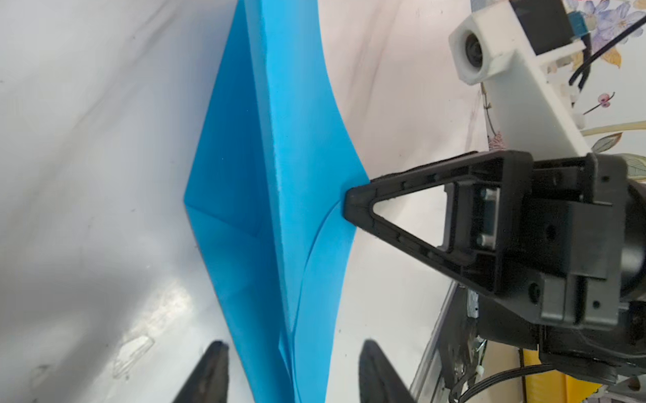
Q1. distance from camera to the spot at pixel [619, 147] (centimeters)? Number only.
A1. 56.5

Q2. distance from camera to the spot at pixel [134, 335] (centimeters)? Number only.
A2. 10.6

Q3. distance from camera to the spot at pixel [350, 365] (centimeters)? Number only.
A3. 21.6

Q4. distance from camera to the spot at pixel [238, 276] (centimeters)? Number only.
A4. 13.7

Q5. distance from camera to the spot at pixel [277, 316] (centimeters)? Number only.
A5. 15.1

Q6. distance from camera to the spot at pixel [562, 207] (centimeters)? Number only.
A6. 14.8

